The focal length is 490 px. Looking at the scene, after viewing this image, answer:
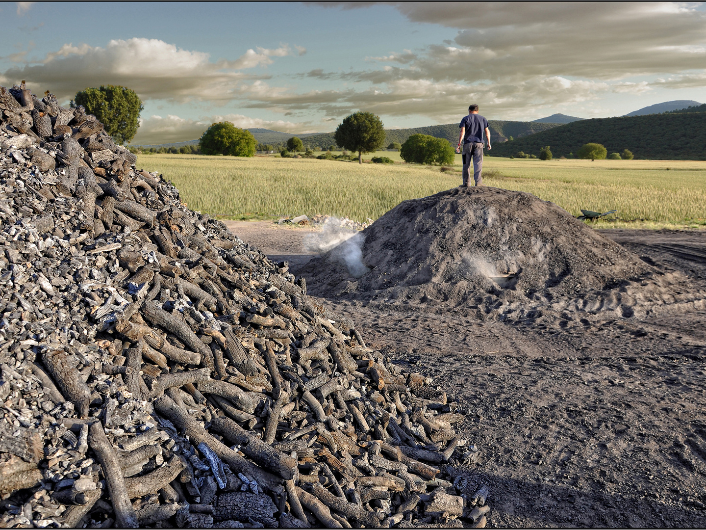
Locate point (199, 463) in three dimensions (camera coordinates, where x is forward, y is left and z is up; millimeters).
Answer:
(3260, 1025, -1320)

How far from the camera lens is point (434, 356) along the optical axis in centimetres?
693

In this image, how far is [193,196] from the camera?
21.4 metres

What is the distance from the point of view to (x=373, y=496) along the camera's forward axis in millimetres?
3598

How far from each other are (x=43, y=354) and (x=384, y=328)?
17.9 feet

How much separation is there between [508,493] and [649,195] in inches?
910

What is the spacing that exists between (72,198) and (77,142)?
1005mm

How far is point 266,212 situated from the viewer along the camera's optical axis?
64.8ft

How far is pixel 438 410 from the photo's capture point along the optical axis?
5.21m

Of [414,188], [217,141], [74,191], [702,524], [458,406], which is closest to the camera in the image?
[702,524]

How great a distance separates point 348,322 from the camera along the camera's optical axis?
590 cm

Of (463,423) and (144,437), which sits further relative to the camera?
(463,423)

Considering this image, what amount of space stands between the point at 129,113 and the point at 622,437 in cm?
6599

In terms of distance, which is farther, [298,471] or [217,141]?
[217,141]

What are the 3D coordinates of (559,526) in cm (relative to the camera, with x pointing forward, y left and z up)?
(369, -153, -194)

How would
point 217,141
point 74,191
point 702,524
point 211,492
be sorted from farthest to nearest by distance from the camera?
point 217,141, point 74,191, point 702,524, point 211,492

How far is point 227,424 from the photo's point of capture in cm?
357

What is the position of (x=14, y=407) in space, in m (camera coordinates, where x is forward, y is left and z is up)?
(2.99, 2.08, -0.87)

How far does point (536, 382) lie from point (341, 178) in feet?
77.1

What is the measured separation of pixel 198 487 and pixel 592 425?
150 inches

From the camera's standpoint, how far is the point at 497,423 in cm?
501

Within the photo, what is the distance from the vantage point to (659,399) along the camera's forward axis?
551cm

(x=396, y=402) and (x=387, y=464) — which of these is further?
(x=396, y=402)
